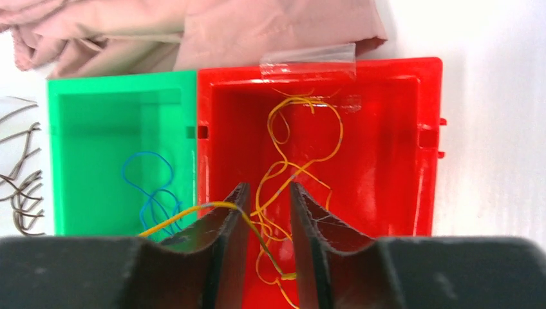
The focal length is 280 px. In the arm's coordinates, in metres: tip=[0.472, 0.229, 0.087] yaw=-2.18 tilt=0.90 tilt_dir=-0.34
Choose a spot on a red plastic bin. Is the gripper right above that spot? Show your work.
Red plastic bin: at (378, 174)
Going straight down, the gripper lands at: (297, 174)
Offset right in the image: about 0.058 m
Offset up in the image: about 0.002 m
Image right, in the arm's axes = (cos(yaw), sin(yaw)) = (cos(-2.18), sin(-2.18)) = (-0.572, -0.820)
Image up, in the arm's axes = (-sin(yaw), cos(yaw)) = (0.820, -0.572)
Move = offset right * image right + offset up * image up = 0.058 * (-0.572, -0.820) + 0.002 * (0.820, -0.572) = (-0.032, -0.049) m
Goal = tip + move = (0.472, 0.229) + (-0.032, -0.049) = (0.440, 0.180) m
Length of the move = sqrt((-0.032)^2 + (-0.049)^2) = 0.059 m
Lined up (within 0.02 m)? 0.059 >= 0.02, so no
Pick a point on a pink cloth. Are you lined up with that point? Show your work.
Pink cloth: at (107, 37)
Going straight down, the gripper lands at: (297, 174)
Offset right in the image: about -0.149 m
Offset up in the image: about 0.111 m
Image right, in the arm's axes = (cos(yaw), sin(yaw)) = (cos(-2.18), sin(-2.18)) = (-0.572, -0.820)
Image up, in the arm's axes = (-sin(yaw), cos(yaw)) = (0.820, -0.572)
Move = offset right * image right + offset up * image up = -0.149 * (-0.572, -0.820) + 0.111 * (0.820, -0.572) = (0.176, 0.059) m
Goal = tip + move = (0.472, 0.229) + (0.176, 0.059) = (0.648, 0.288) m
Length of the move = sqrt(0.176^2 + 0.059^2) = 0.186 m
Lined up (within 0.02 m)? 0.186 >= 0.02, so no
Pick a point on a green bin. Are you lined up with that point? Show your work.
Green bin: at (120, 116)
Going straight down, the gripper lands at: (297, 174)
Offset right in the image: about -0.149 m
Offset up in the image: about 0.047 m
Image right, in the arm's axes = (cos(yaw), sin(yaw)) = (cos(-2.18), sin(-2.18)) = (-0.572, -0.820)
Image up, in the arm's axes = (-sin(yaw), cos(yaw)) = (0.820, -0.572)
Move = offset right * image right + offset up * image up = -0.149 * (-0.572, -0.820) + 0.047 * (0.820, -0.572) = (0.124, 0.095) m
Goal = tip + move = (0.472, 0.229) + (0.124, 0.095) = (0.596, 0.324) m
Length of the move = sqrt(0.124^2 + 0.095^2) = 0.156 m
Lined up (within 0.02 m)? 0.156 >= 0.02, so no
